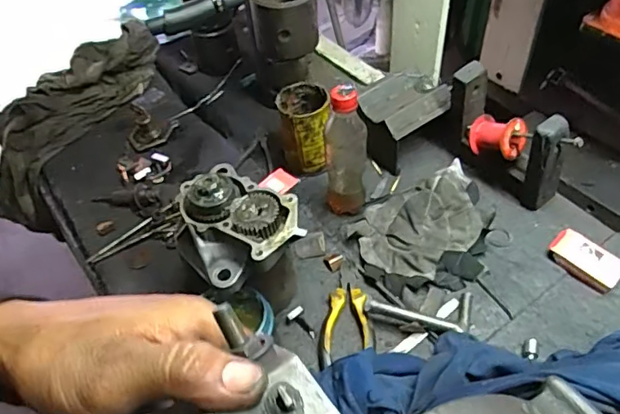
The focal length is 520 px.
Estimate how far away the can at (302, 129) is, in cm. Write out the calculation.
Opposite edges: (299, 82), (311, 175)
Real size ≈ 13.7 cm
Apparent size = sqrt((311 - 299)^2 + (175 - 82)^2) = 94 px
Depth = focal length * real size / apparent size = 520 * 13.7 / 94 = 75.8 cm
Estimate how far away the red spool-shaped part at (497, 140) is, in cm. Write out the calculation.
Opposite edges: (466, 137), (528, 137)
Real size ≈ 8.3 cm
Apparent size = 528 - 466 = 62 px
Depth = focal length * real size / apparent size = 520 * 8.3 / 62 = 69.6 cm
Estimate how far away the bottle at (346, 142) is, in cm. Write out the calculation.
Opposite edges: (346, 84), (346, 215)
Real size ≈ 16.7 cm
Apparent size = 215 - 84 = 131 px
Depth = focal length * real size / apparent size = 520 * 16.7 / 131 = 66.3 cm
